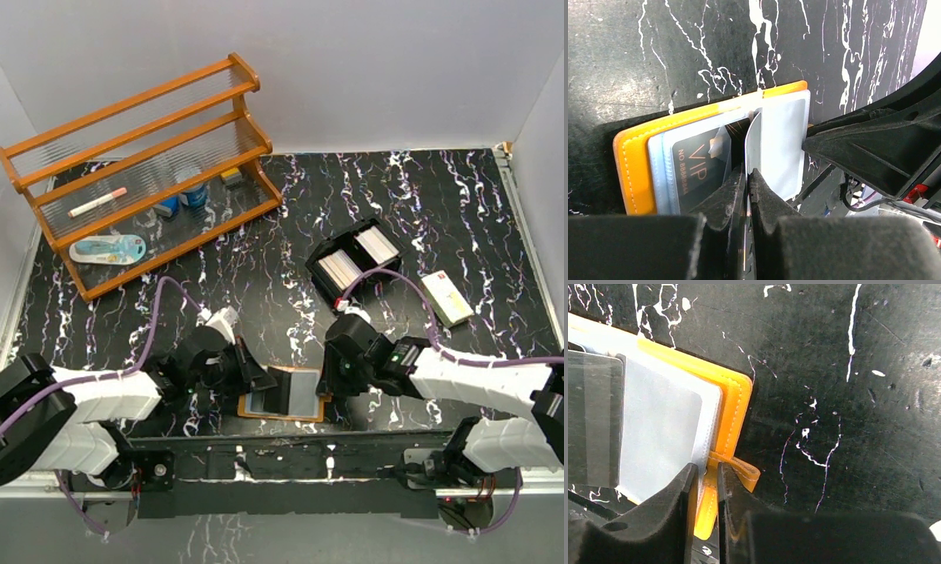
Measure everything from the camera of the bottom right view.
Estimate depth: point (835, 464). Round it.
Somewhere near 14 cm.
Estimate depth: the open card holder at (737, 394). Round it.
Somewhere near 13 cm.
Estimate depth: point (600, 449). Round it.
Somewhere near 17 cm.
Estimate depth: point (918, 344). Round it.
Somewhere near 11 cm.
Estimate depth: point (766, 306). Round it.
Somewhere near 12 cm.
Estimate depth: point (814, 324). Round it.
Somewhere near 12 cm.
